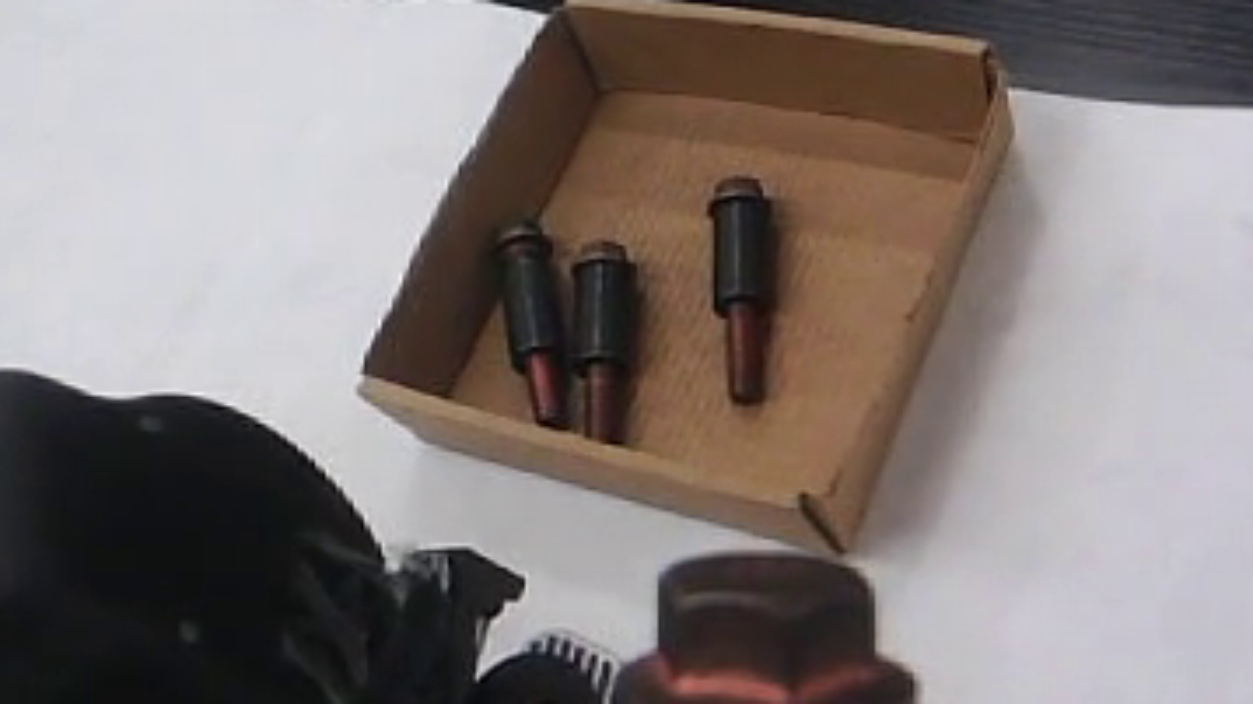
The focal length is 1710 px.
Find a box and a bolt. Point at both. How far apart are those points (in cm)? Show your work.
Box: at (852, 173), depth ≈ 54.9 cm
Bolt: at (764, 653), depth ≈ 10.9 cm
Offset across the image ≈ 8.0 cm
Depth offset = 54.9 − 10.9 = 44.0 cm
Straight-line distance = √(offset across the image² + depth offset²) = √(8.0² + 44.0²) = 44.7 cm
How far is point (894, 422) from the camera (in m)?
0.488
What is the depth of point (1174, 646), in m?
0.445
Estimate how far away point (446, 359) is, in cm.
54.6
